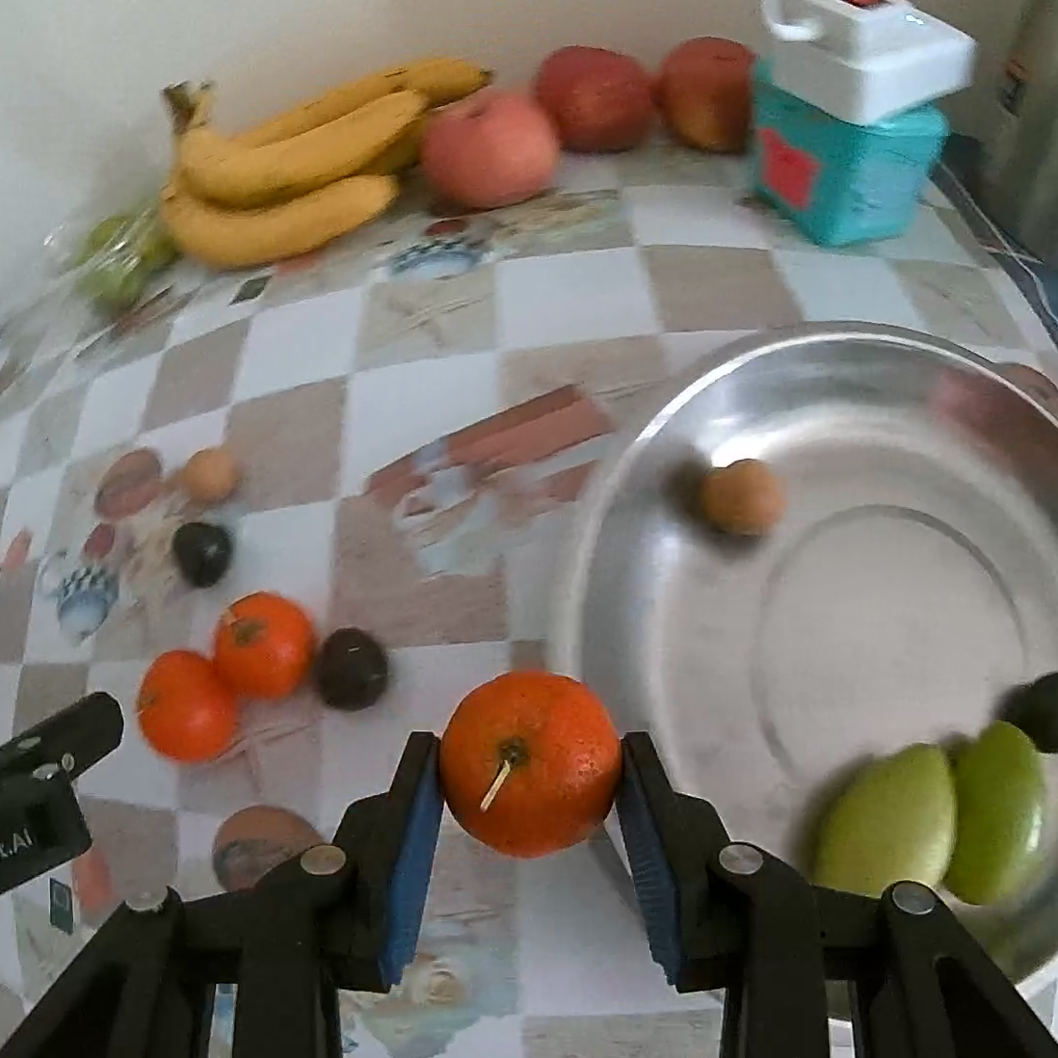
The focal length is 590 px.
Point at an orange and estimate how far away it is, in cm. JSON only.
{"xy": [539, 725], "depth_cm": 10.5}
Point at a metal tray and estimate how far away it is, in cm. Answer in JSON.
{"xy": [951, 550], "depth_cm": 17.7}
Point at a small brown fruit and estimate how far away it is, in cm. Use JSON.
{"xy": [743, 494], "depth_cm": 17.7}
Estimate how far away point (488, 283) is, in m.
0.25
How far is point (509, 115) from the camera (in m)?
0.22
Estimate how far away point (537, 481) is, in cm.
21.2
